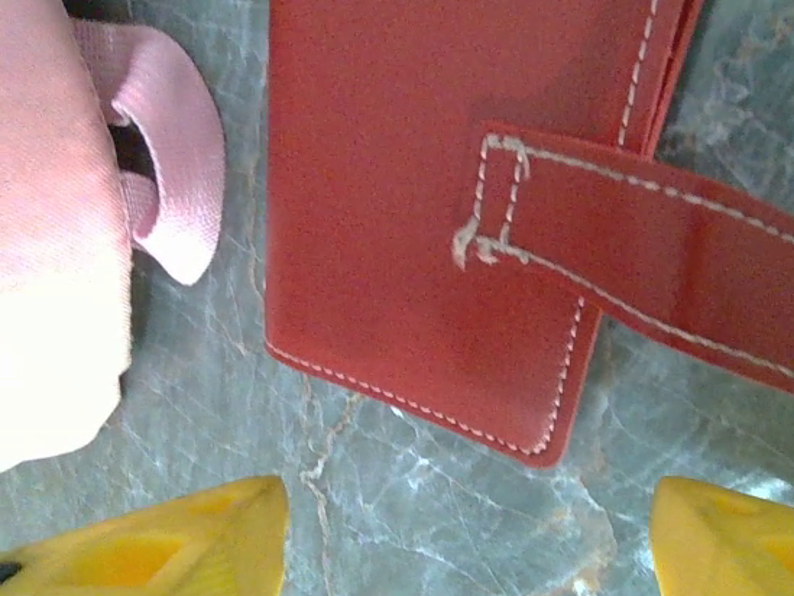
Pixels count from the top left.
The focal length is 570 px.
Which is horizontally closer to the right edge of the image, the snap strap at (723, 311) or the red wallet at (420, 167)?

The snap strap.

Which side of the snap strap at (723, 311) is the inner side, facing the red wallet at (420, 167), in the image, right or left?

Left.

